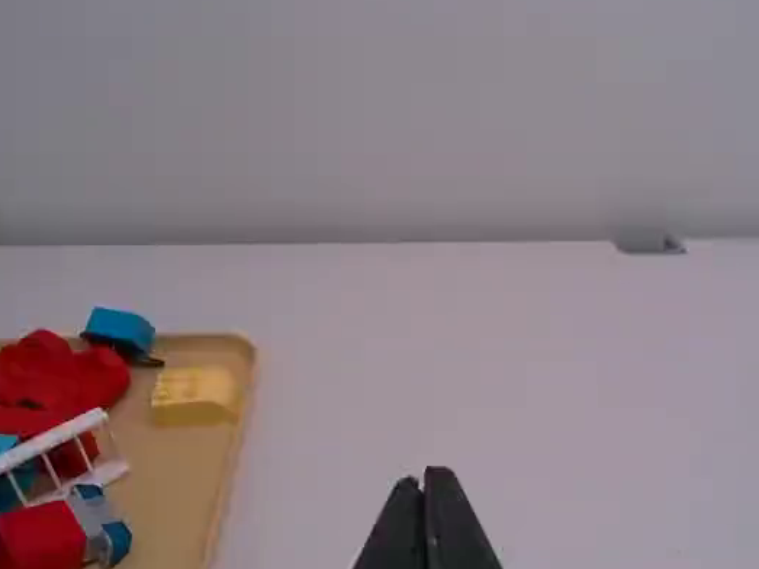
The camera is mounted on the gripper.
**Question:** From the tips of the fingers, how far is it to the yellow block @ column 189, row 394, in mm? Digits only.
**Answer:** 298

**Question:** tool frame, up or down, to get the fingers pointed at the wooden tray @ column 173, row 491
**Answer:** down

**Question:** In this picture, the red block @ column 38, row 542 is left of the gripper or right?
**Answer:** left

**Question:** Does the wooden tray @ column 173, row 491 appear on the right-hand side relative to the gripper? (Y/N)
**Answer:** N

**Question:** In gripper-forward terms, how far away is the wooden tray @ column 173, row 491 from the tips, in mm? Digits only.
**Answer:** 165

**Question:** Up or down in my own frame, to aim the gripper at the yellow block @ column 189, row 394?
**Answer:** down

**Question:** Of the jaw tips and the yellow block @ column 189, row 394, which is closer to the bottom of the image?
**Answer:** the jaw tips

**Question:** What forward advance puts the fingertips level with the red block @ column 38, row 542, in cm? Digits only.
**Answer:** 11.3

